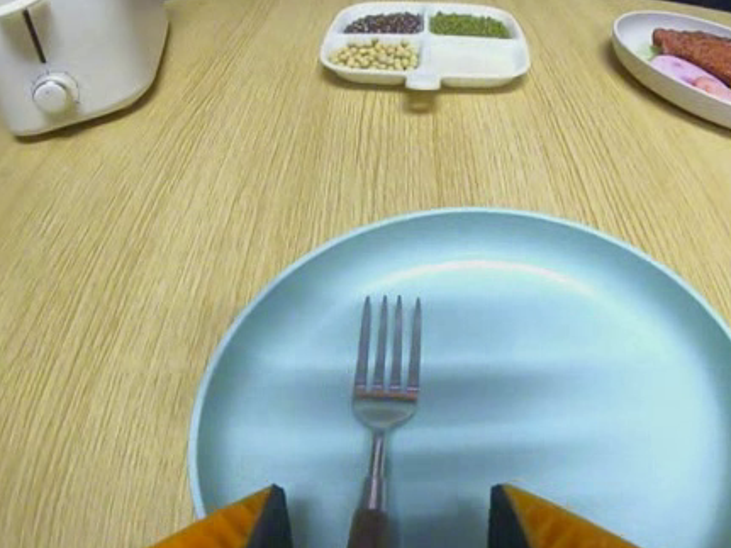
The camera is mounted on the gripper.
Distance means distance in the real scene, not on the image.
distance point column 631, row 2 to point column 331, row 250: 568 millimetres
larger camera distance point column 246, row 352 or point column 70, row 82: point column 70, row 82
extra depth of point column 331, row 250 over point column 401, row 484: 43 millimetres
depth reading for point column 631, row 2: 525 millimetres
